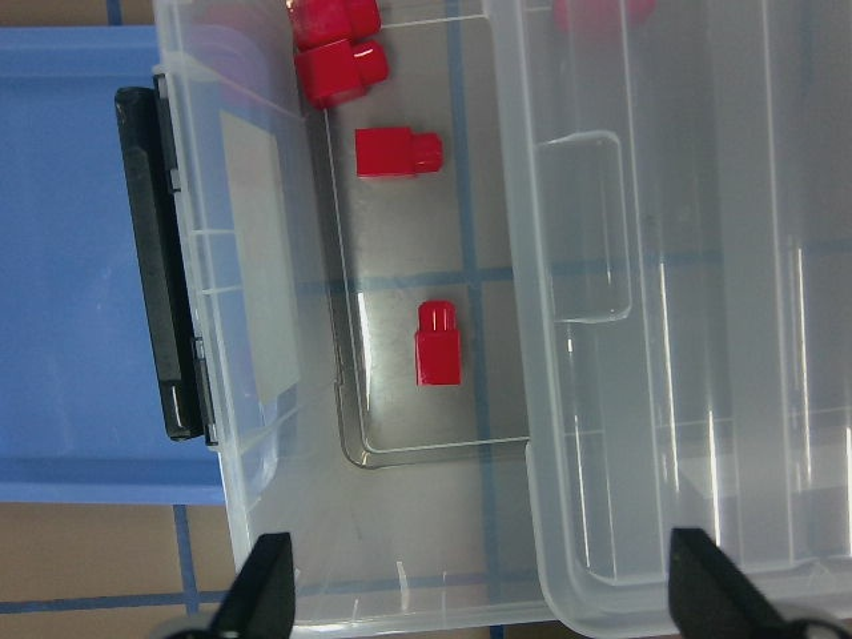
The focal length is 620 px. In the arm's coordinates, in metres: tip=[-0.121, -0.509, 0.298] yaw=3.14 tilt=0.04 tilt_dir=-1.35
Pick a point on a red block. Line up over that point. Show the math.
Red block: at (435, 340)
Where the gripper would land: (454, 375)
Gap right in the picture ≈ -0.012 m
Gap up in the picture ≈ 0.024 m
Picture right, in the arm's axes = (cos(yaw), sin(yaw)) = (cos(3.14), sin(3.14)) = (-1.000, 0.002)
Picture up, in the arm's axes = (-sin(yaw), cos(yaw)) = (-0.002, -1.000)
Move = gap right · picture right + gap up · picture up = -0.012 · (-1.000, 0.002) + 0.024 · (-0.002, -1.000) = (0.012, -0.024) m
Target = tip + move = (-0.121, -0.509) + (0.012, -0.024) = (-0.109, -0.533) m
Length of the move = √(0.012² + (-0.024)²) = 0.027 m
Already lined up (within 0.02 m)? 0.027 ≥ 0.02, so no
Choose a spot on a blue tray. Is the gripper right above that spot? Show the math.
Blue tray: at (84, 438)
Where the gripper would land: (454, 375)
Gap right in the picture ≈ -0.285 m
Gap up in the picture ≈ -0.050 m
Picture right, in the arm's axes = (cos(yaw), sin(yaw)) = (cos(3.14), sin(3.14)) = (-1.000, 0.002)
Picture up, in the arm's axes = (-sin(yaw), cos(yaw)) = (-0.002, -1.000)
Move = gap right · picture right + gap up · picture up = -0.285 · (-1.000, 0.002) + (-0.050) · (-0.002, -1.000) = (0.285, 0.049) m
Target = tip + move = (-0.121, -0.509) + (0.285, 0.049) = (0.164, -0.460) m
Length of the move = √(0.285² + 0.049²) = 0.289 m
Lined up (within 0.02 m)? 0.289 ≥ 0.02, so no
